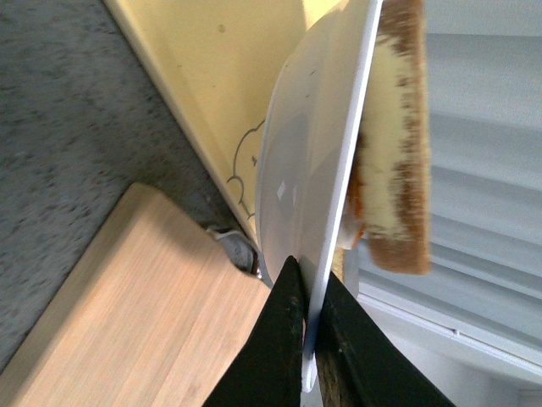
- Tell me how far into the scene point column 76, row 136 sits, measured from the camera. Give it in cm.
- 12.7 cm
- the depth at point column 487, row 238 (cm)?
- 61.8 cm
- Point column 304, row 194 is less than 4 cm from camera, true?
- no
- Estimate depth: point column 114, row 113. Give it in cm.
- 13.9 cm
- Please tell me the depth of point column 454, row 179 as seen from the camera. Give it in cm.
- 52.1 cm
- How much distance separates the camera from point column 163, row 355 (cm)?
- 18.9 cm
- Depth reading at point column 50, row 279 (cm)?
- 13.4 cm
